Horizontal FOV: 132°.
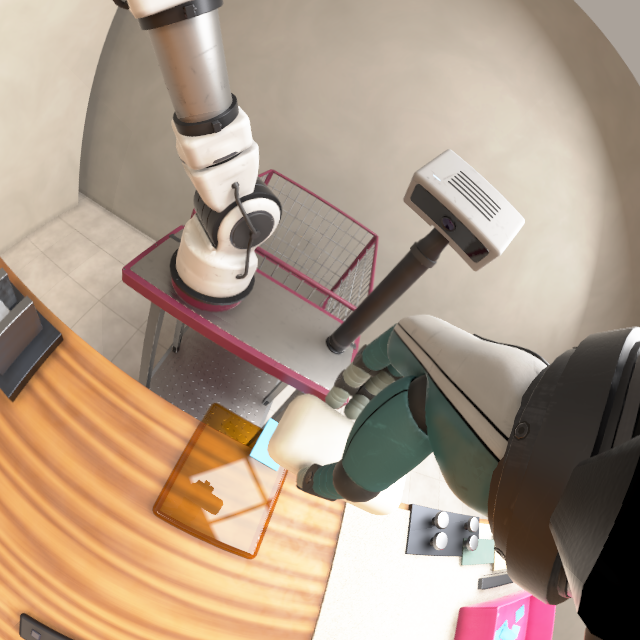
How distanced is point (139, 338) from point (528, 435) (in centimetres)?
149.1

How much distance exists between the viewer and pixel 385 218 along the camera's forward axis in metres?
1.230

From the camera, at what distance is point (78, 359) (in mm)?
405

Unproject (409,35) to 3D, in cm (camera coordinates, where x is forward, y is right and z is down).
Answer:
(65.2, 36.1, -114.8)

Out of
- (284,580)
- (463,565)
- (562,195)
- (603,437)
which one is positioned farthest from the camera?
(562,195)

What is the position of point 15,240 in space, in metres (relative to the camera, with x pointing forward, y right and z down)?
(0.918, -1.901, -0.496)

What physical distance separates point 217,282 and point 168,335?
1.062 meters

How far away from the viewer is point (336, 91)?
35.15 inches

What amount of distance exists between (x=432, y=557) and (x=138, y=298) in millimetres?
1702

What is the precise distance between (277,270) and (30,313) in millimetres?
998

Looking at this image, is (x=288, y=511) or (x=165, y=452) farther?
(x=288, y=511)

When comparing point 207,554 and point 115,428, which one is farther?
point 115,428

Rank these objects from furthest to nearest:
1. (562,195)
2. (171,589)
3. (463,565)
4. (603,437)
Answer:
(562,195) → (463,565) → (171,589) → (603,437)

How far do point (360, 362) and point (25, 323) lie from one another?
1.911ft

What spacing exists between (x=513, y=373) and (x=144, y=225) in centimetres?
203.2

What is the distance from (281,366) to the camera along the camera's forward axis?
0.502 m

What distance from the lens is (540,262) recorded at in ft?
3.693

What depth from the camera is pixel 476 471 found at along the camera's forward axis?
0.163 feet

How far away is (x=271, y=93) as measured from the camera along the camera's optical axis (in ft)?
3.075

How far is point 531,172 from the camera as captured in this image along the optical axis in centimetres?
87.7

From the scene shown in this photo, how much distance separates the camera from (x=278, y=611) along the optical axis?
0.994 ft

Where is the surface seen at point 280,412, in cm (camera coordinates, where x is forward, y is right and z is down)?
(79.1, -11.8, 27.6)

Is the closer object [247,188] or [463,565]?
[247,188]
